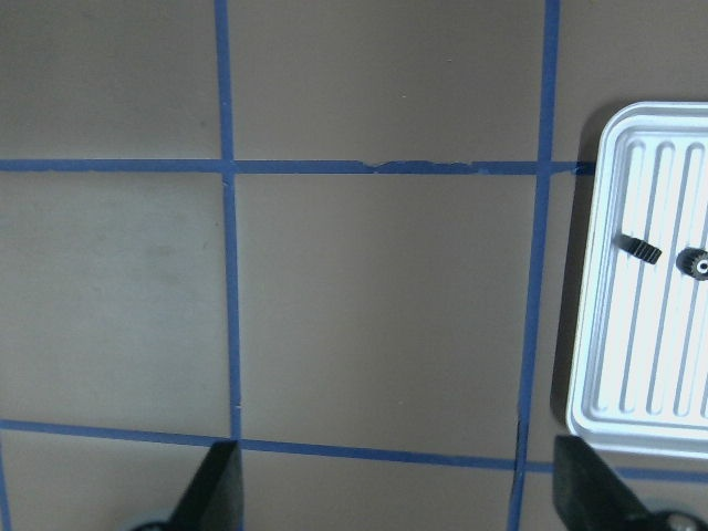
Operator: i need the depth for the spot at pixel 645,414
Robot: 0.403 m.
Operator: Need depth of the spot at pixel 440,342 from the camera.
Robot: 0.414 m.
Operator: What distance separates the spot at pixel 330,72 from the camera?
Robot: 0.384 m.
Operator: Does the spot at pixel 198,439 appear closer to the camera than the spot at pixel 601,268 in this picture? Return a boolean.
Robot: False
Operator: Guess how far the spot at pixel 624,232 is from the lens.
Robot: 0.378 m.
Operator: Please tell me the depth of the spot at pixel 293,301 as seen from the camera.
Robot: 0.424 m.
